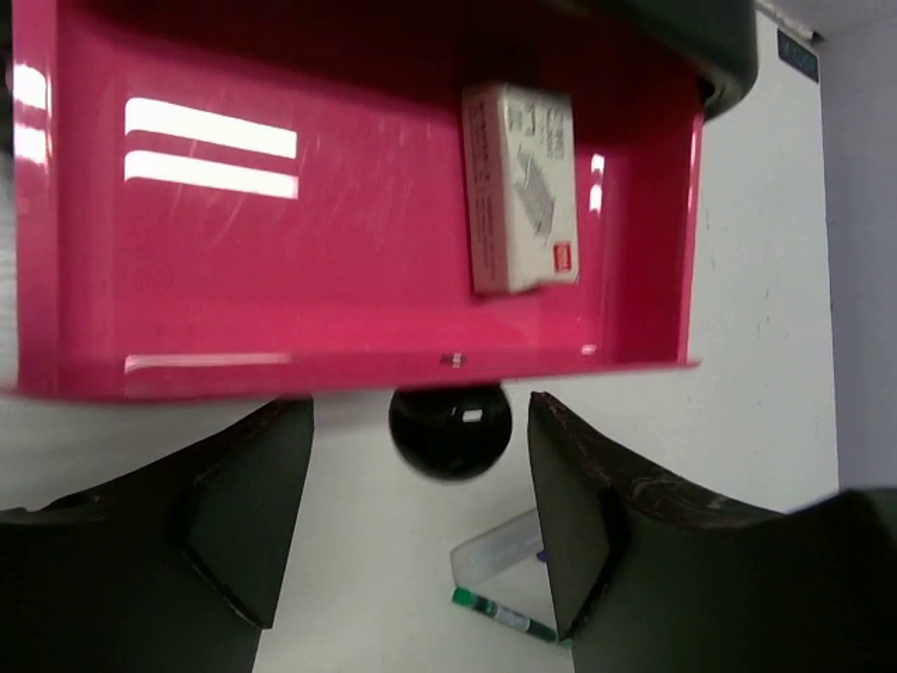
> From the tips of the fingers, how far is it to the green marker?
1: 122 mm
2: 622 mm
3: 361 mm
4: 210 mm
4
